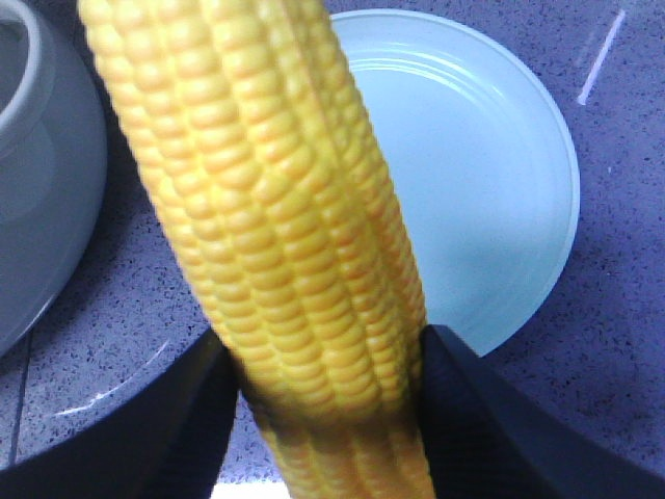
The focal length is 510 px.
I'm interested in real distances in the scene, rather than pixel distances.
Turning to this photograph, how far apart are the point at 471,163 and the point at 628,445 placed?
0.146 m

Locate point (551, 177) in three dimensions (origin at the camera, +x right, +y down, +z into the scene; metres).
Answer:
(0.104, -0.027, 0.247)

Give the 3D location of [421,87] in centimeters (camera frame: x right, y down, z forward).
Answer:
(4.7, -7.9, 27.8)

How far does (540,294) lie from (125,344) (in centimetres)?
20.3

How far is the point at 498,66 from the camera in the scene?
0.262 metres

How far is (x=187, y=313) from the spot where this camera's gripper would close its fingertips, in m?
0.162

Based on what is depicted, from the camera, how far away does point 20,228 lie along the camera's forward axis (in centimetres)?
22.5

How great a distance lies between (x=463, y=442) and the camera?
90mm

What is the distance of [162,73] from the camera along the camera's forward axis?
0.254ft

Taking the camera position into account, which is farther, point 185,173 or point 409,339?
point 409,339

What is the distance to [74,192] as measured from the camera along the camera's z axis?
0.249 m

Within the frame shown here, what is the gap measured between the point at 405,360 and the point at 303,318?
0.027 m

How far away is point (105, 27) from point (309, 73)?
0.102 feet

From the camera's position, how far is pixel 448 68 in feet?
0.897

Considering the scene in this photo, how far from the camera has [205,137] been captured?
0.264ft

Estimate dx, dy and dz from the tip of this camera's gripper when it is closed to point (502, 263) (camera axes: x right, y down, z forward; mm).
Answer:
(81, -15, 127)

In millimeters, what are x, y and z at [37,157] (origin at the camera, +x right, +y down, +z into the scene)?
(-134, -34, 233)

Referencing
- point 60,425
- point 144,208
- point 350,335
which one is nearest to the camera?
point 350,335

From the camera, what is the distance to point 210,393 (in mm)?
94

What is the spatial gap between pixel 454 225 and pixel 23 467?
0.219 m

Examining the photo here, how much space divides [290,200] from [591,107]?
0.800 ft

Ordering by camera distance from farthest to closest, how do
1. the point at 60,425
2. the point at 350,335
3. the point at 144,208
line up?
the point at 144,208
the point at 60,425
the point at 350,335

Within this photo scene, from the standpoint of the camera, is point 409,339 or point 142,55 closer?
point 142,55

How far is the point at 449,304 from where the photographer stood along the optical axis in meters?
0.245

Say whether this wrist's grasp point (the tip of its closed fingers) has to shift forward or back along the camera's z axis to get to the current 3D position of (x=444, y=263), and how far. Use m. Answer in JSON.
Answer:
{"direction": "forward", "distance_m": 0.131}

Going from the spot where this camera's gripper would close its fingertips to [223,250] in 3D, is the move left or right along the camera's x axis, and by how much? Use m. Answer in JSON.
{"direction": "left", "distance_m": 0.019}
